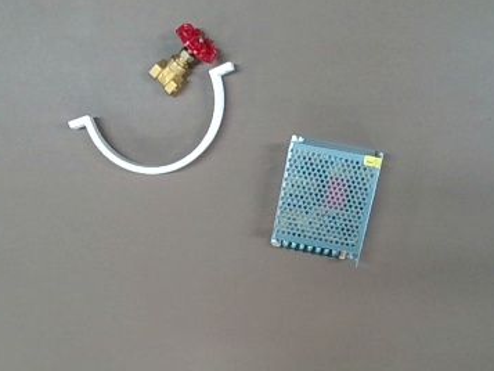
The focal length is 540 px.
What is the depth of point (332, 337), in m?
0.656
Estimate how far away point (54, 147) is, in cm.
64.1
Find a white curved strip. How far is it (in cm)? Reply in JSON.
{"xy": [85, 122], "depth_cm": 61.0}
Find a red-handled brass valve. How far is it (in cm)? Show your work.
Pixel: (168, 71)
Edges: (157, 79), (204, 36)
Apparent span = sqrt((204 - 157)^2 + (79 - 36)^2) = 64 px
True span: about 7.1 cm
Distance from the camera = focal length * true span / apparent span = 540 * 7.1 / 64 = 59.9 cm
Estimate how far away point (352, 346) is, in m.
0.656
